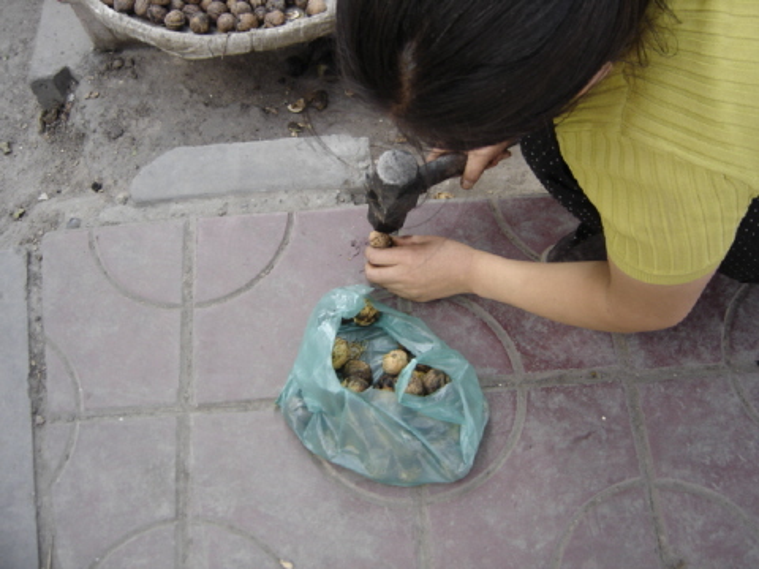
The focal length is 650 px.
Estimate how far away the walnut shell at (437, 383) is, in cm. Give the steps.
Edges: (424, 392), (448, 376)
Actual span ≈ 7.5 cm
Apparent span = sqrt((448 - 424)^2 + (392 - 376)^2) = 29 px
Distance from the camera = focal length * actual span / apparent span = 650 * 7.5 / 29 = 168.1 cm
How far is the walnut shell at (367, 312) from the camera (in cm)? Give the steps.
Edges: (372, 303), (356, 324)
Actual span ≈ 7.1 cm
Apparent span = sqrt((372 - 356)^2 + (324 - 303)^2) = 26 px
Distance from the camera = focal length * actual span / apparent span = 650 * 7.1 / 26 = 177.5 cm
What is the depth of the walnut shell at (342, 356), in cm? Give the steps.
Edges: (344, 339), (336, 371)
Actual span ≈ 8.4 cm
Apparent span = sqrt((344 - 336)^2 + (371 - 339)^2) = 33 px
Distance from the camera = focal length * actual span / apparent span = 650 * 8.4 / 33 = 165.5 cm
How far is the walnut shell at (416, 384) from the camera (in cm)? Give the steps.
Edges: (415, 371), (415, 395)
Actual span ≈ 6.1 cm
Apparent span = 395 - 371 = 24 px
Distance from the camera = focal length * actual span / apparent span = 650 * 6.1 / 24 = 165.2 cm
